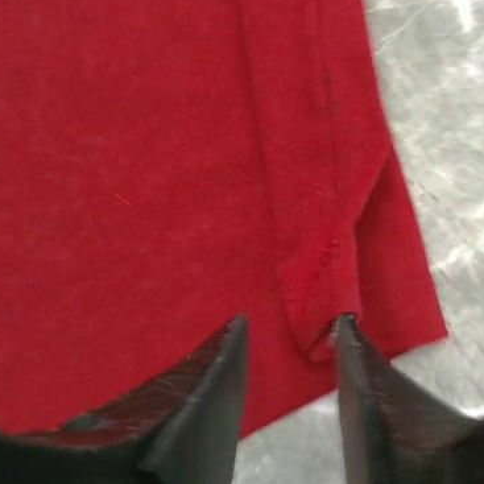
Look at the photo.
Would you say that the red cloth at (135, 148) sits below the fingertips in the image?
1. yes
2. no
2
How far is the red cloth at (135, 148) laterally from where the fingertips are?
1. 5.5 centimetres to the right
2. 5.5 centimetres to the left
2
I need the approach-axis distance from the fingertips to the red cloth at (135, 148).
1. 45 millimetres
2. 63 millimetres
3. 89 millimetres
2
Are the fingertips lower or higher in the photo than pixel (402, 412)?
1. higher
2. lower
1
